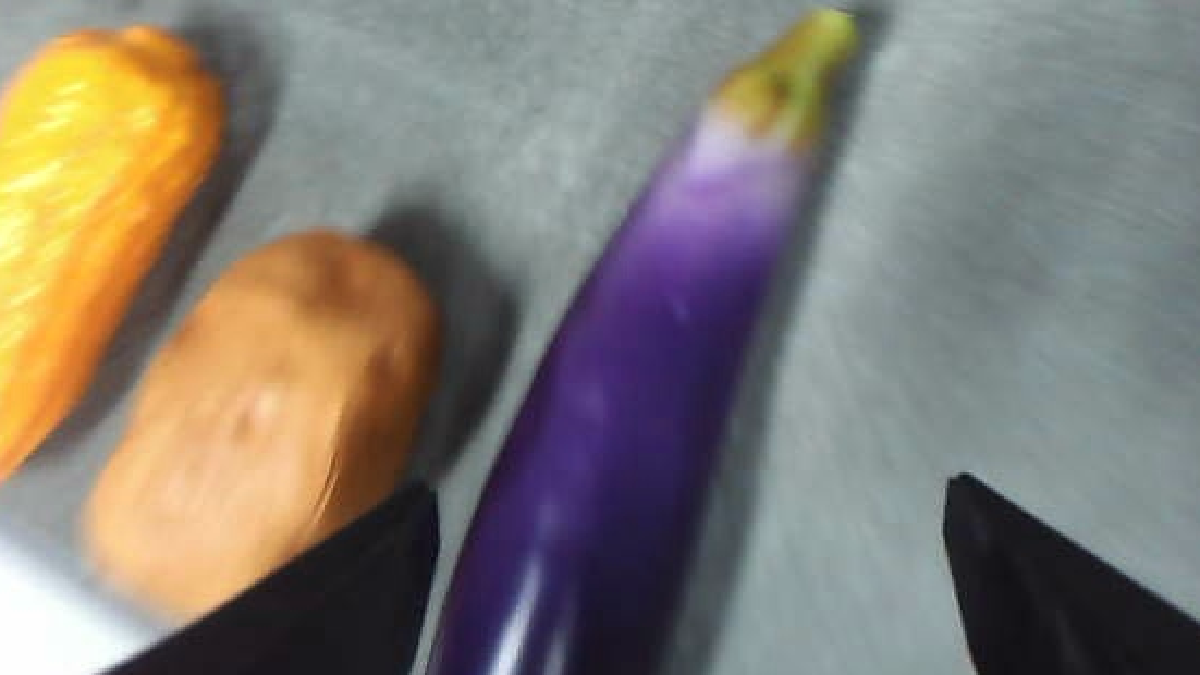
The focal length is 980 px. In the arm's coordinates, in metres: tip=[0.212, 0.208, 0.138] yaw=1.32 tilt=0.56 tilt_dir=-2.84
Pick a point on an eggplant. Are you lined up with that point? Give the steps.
Eggplant: at (608, 453)
Spot straight below the gripper: (836, 449)
Offset right in the picture ~ -0.038 m
Offset up in the picture ~ 0.001 m
Picture right, in the arm's axes = (cos(yaw), sin(yaw)) = (cos(1.32), sin(1.32)) = (0.248, 0.969)
Picture up, in the arm's axes = (-sin(yaw), cos(yaw)) = (-0.969, 0.248)
Move = offset right * picture right + offset up * picture up = -0.038 * (0.248, 0.969) + 0.001 * (-0.969, 0.248) = (-0.010, -0.037) m
Target = tip + move = (0.212, 0.208) + (-0.010, -0.037) = (0.202, 0.171) m
Distance to move = sqrt((-0.010)**2 + (-0.037)**2) = 0.038 m
Lined up (within 0.02 m)? 0.038 >= 0.02, so no
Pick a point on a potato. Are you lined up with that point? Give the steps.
Potato: at (258, 412)
Spot straight below the gripper: (836, 449)
Offset right in the picture ~ -0.114 m
Offset up in the picture ~ 0.007 m
Picture right, in the arm's axes = (cos(yaw), sin(yaw)) = (cos(1.32), sin(1.32)) = (0.248, 0.969)
Picture up, in the arm's axes = (-sin(yaw), cos(yaw)) = (-0.969, 0.248)
Move = offset right * picture right + offset up * picture up = -0.114 * (0.248, 0.969) + 0.007 * (-0.969, 0.248) = (-0.035, -0.109) m
Target = tip + move = (0.212, 0.208) + (-0.035, -0.109) = (0.177, 0.099) m
Distance to move = sqrt((-0.035)**2 + (-0.109)**2) = 0.114 m
Lined up (within 0.02 m)? 0.114 >= 0.02, so no
